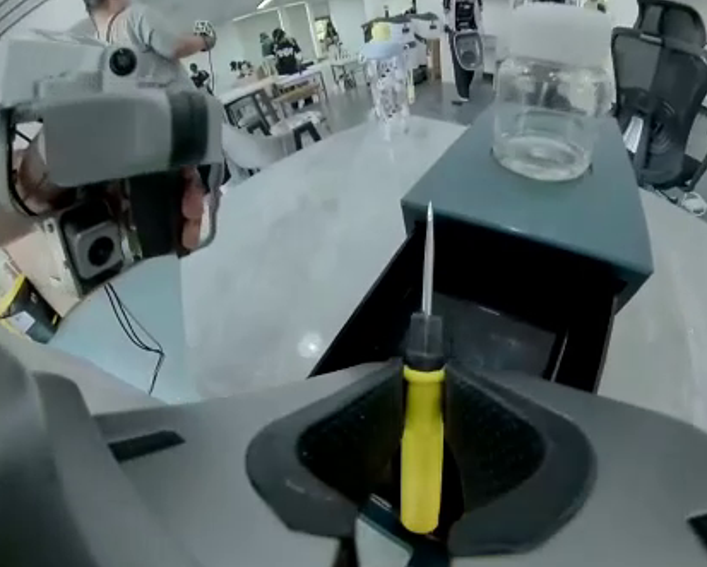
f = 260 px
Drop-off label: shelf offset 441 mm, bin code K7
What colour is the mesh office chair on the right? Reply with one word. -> Black
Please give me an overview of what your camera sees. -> A gripper holds a screwdriver upright in front of an open drawer on a pale, rounded table, with a clear jar standing on top of the drawer unit. On the left, a hand is holding a grey device with a camera on it. Behind the table is a bright room with people, desks and a black mesh office chair.
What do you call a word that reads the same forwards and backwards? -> A palindrome
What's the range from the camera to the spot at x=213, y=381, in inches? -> 12.6 in
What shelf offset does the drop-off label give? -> The label gives a shelf offset of 441 mm.
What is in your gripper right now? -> A screwdriver
